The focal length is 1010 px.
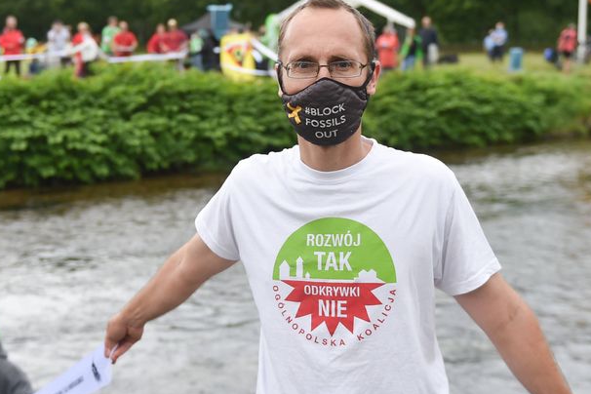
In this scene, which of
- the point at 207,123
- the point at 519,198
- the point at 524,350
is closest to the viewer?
the point at 524,350

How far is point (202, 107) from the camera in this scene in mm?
24917

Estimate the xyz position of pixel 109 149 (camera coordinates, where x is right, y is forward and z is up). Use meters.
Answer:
(-4.27, 23.07, 1.09)

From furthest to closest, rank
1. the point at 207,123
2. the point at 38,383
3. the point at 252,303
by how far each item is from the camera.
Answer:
the point at 207,123 > the point at 252,303 > the point at 38,383

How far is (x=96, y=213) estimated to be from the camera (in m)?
19.6

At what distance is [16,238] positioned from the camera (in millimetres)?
17039

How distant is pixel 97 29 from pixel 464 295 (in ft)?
232

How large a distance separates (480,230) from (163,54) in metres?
28.1

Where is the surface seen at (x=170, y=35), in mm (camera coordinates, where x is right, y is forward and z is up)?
(-3829, 30898, 4917)

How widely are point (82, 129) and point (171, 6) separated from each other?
4768cm

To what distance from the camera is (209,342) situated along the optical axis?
1104 centimetres

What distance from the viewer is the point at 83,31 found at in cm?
2636

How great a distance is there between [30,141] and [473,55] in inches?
1307

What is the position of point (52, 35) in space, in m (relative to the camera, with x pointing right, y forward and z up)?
(-7.56, 31.27, 5.02)

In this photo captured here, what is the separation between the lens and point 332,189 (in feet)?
9.12

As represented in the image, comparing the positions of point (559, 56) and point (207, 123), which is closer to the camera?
point (207, 123)

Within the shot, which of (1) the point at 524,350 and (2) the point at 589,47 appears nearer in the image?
(1) the point at 524,350

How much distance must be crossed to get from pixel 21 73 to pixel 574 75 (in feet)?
57.4

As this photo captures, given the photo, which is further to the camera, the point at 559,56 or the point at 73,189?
the point at 559,56

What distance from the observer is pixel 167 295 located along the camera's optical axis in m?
3.21

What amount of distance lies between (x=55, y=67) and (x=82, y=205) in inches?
428

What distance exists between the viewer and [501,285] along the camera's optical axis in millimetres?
2756

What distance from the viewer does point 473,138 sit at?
28.4 meters
